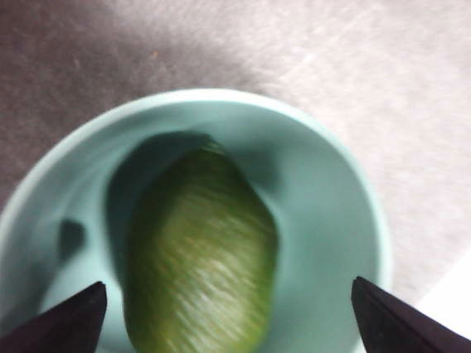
In the wrist view, how should the gripper be shifted to sit in line with the bowl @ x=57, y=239? Use centimetres. Reply in plain English.
=> 6.2 centimetres to the left and 1.1 centimetres up in the gripper's frame.
How much does the wrist need to advance for the fingertips to be even with the bowl? Use centimetres. Tell me briefly.
=> Close to 1.5 centimetres.
